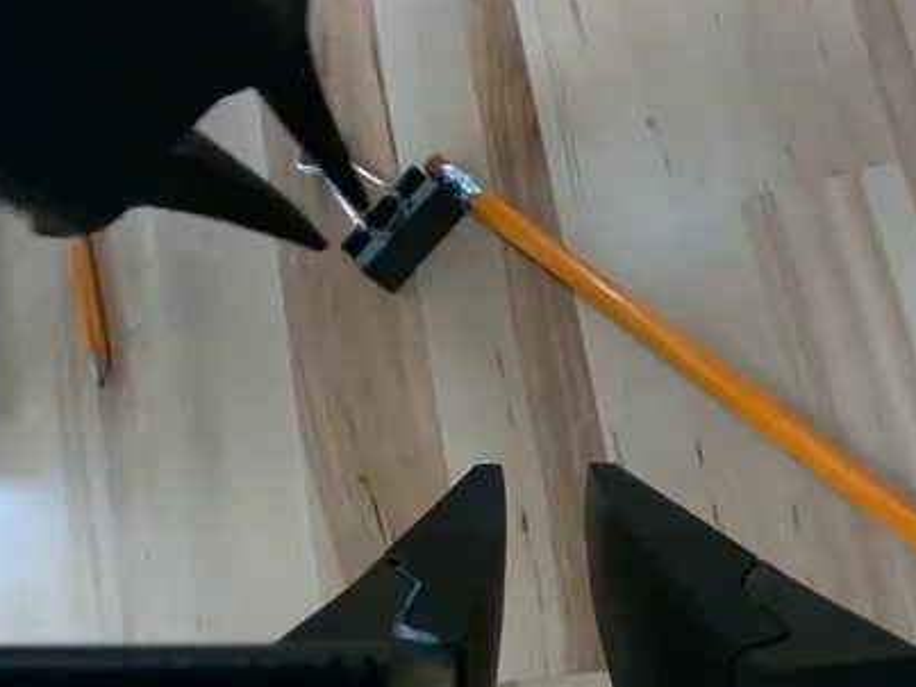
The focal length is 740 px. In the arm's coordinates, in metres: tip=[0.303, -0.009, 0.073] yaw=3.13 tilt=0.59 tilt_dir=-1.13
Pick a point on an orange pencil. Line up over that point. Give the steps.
Orange pencil: at (726, 392)
Spot straight below the gripper: (627, 504)
Error right in the picture ≈ 0.027 m
Error up in the picture ≈ 0.027 m
Picture right, in the arm's axes = (cos(yaw), sin(yaw)) = (cos(3.13), sin(3.13)) = (-1.000, 0.012)
Picture up, in the arm's axes = (-sin(yaw), cos(yaw)) = (-0.012, -1.000)
Move = error right * picture right + error up * picture up = 0.027 * (-1.000, 0.012) + 0.027 * (-0.012, -1.000) = (-0.027, -0.027) m
New position = tip + move = (0.303, -0.009) + (-0.027, -0.027) = (0.276, -0.036) m
Distance to move = sqrt((-0.027)^2 + (-0.027)^2) = 0.038 m
Lined up already (within 0.02 m)? 0.038 >= 0.02, so no
